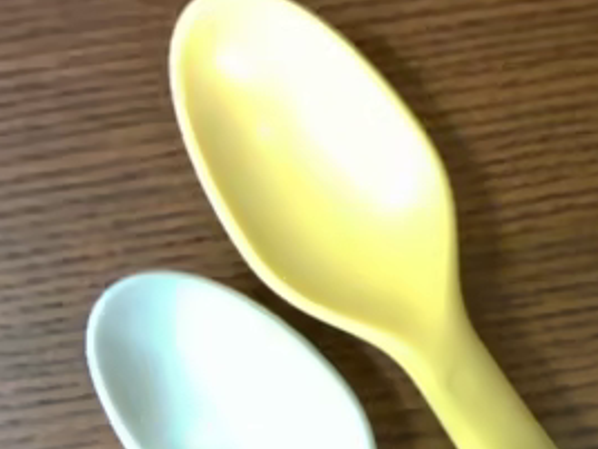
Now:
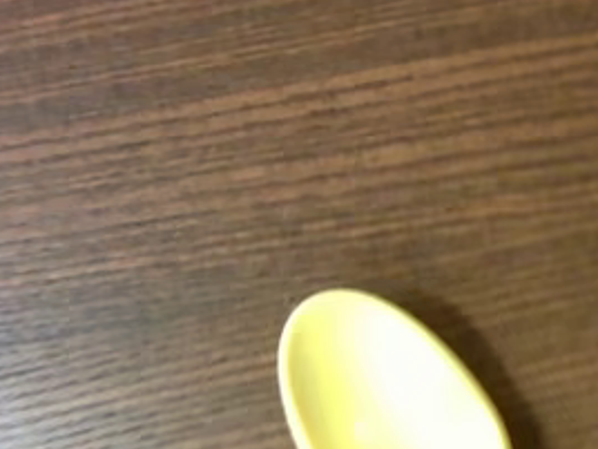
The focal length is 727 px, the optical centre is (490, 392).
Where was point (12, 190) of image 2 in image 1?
out of view
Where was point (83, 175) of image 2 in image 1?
out of view
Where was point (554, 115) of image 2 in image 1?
out of view
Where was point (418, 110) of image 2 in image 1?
out of view
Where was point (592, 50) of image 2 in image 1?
out of view
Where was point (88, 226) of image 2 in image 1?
out of view
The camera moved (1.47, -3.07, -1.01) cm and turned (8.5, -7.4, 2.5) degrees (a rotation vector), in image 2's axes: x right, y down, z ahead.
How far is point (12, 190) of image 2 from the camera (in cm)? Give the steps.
Match in image 1: out of view, so can't triangulate
Estimated depth ≈ 13.7 cm
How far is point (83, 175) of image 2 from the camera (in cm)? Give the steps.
Match in image 1: out of view, so can't triangulate
Estimated depth ≈ 13.7 cm
